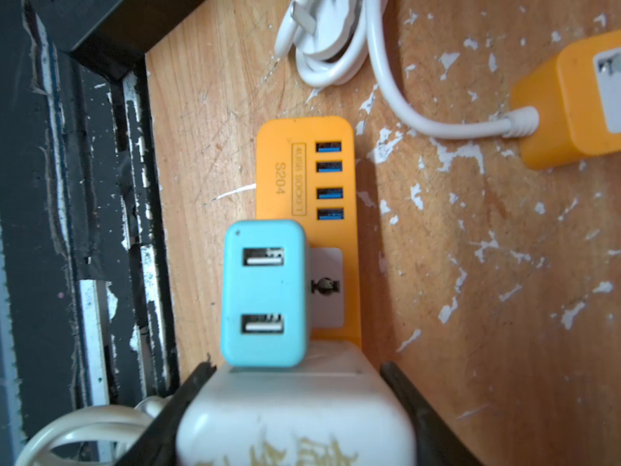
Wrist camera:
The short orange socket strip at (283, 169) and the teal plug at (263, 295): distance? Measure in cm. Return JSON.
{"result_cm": 7.3}
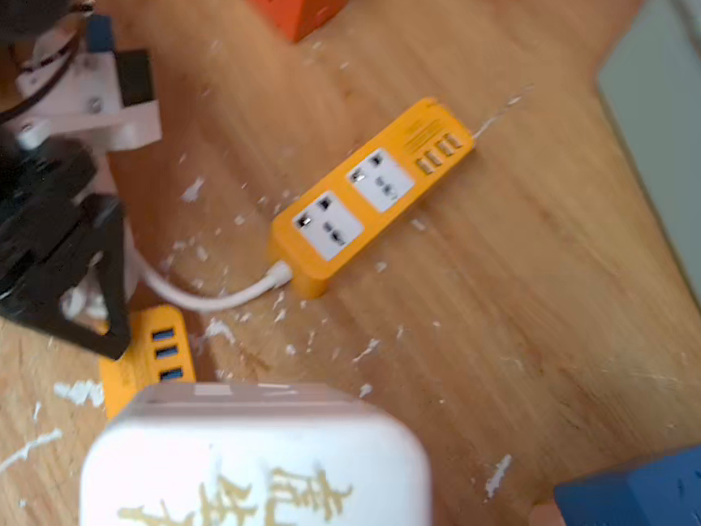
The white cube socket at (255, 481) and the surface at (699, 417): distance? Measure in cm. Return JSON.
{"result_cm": 40.4}
